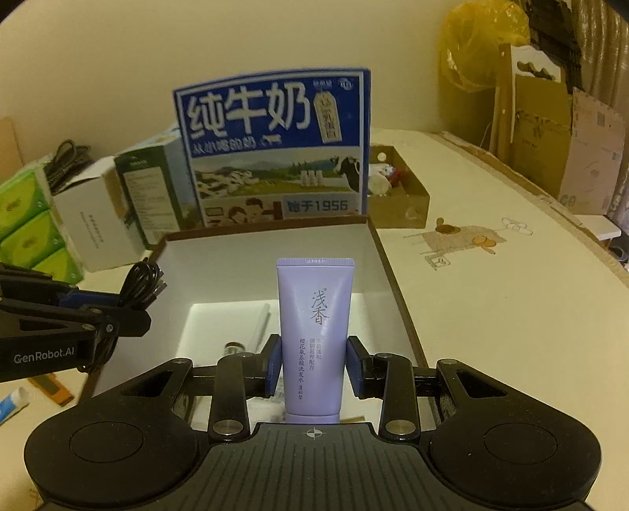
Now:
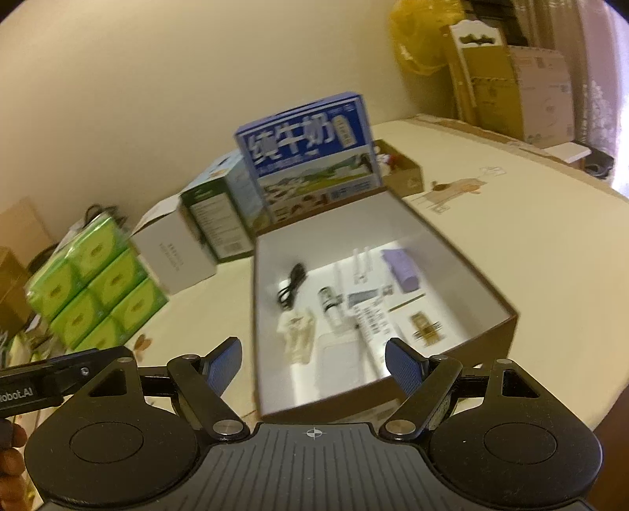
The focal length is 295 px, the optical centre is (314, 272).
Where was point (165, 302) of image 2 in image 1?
[79, 280]
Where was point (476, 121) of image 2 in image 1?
[508, 160]
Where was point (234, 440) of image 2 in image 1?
on the gripper
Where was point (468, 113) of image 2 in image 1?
[501, 148]
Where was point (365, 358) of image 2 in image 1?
hidden
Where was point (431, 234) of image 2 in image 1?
[405, 336]
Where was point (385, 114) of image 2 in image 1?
[405, 121]
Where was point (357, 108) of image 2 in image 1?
[359, 89]
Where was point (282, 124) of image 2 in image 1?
[238, 87]
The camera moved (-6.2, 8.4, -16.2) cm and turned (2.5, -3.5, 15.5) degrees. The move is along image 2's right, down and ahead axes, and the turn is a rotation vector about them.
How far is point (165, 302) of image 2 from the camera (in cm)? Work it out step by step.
Same point in image 1: (79, 280)
Lens distortion: too large to triangulate
Estimated depth ~ 62.9 cm
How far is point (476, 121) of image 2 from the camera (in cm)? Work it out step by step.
Same point in image 1: (508, 160)
Lens distortion: too large to triangulate
Estimated depth ~ 94.5 cm
